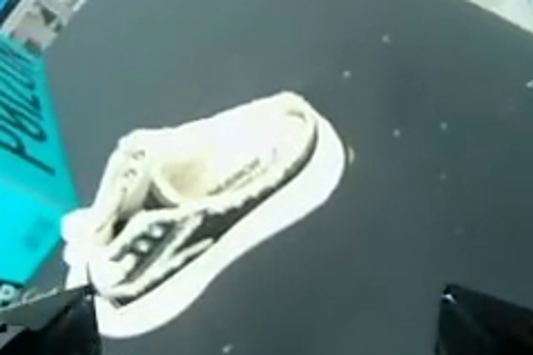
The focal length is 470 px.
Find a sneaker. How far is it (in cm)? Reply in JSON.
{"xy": [166, 219], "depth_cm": 27.9}
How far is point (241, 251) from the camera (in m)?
0.35
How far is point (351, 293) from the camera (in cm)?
28.7
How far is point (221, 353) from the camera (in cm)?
31.7
